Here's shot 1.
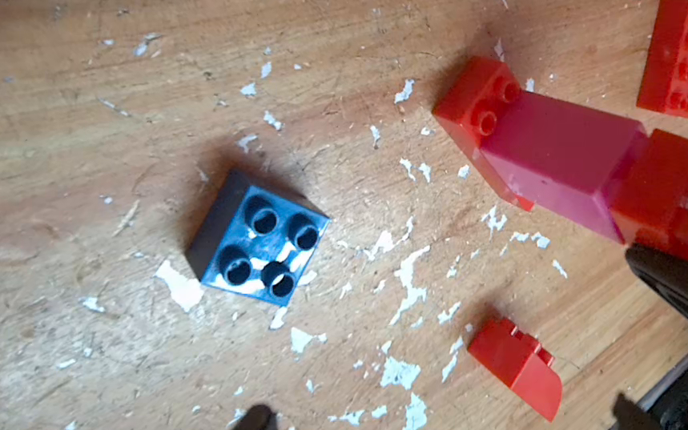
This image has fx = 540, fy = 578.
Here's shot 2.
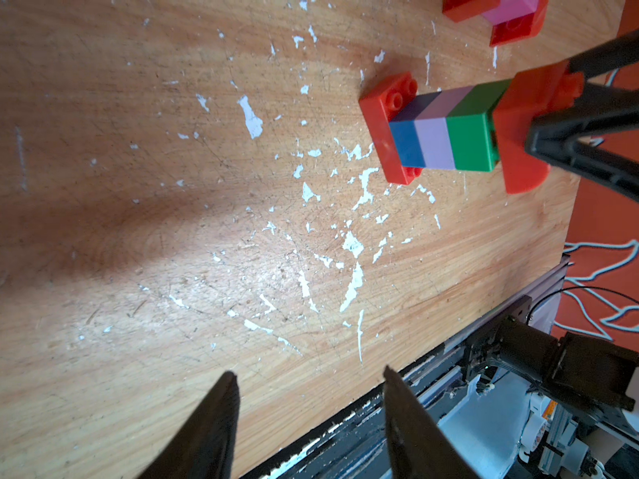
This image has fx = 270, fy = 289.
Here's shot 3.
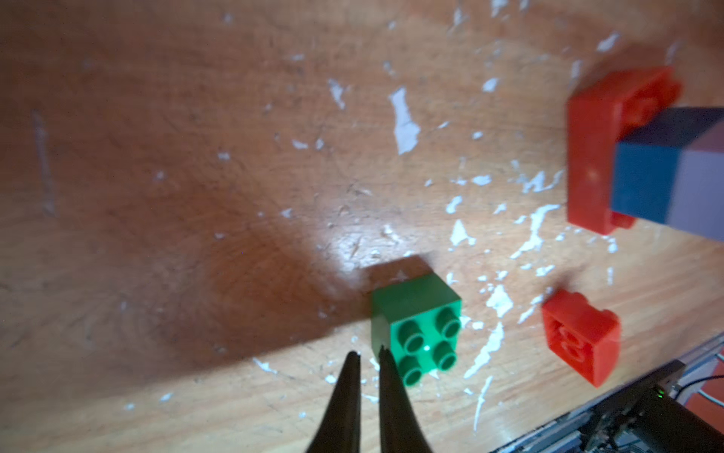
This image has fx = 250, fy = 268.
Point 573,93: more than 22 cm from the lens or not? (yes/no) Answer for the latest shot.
No
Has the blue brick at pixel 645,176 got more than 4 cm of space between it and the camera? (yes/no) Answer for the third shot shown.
Yes
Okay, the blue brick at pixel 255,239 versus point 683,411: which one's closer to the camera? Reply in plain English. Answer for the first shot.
Depth-wise, of the blue brick at pixel 255,239 and point 683,411, the nearer is the blue brick at pixel 255,239.
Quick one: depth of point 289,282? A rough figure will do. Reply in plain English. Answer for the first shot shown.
The camera sees point 289,282 at a depth of 19 cm.
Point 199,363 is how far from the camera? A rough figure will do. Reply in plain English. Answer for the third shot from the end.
The distance from the camera to point 199,363 comes out to 21 cm.
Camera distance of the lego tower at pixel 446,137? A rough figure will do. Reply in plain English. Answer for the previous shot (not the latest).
The camera depth at the lego tower at pixel 446,137 is 15 cm.
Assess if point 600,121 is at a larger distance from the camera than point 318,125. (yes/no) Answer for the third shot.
Yes
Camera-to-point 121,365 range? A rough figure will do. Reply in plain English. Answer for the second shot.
The camera depth at point 121,365 is 13 cm.
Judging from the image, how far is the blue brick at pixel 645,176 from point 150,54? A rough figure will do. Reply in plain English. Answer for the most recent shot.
The vector from the blue brick at pixel 645,176 to point 150,54 has a length of 16 cm.
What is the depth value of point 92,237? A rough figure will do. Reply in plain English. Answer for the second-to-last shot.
Relative to the camera, point 92,237 sits at a depth of 11 cm.
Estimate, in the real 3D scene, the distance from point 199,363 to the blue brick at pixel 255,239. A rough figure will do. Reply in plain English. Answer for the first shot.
Measured in 3D, the distance from point 199,363 to the blue brick at pixel 255,239 is 5 cm.
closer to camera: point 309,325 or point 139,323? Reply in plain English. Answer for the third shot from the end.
Weighing point 309,325 against point 139,323 for camera distance, the nearer is point 139,323.
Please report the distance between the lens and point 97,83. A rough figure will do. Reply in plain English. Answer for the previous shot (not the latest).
Measured from the camera, point 97,83 is 10 cm away.
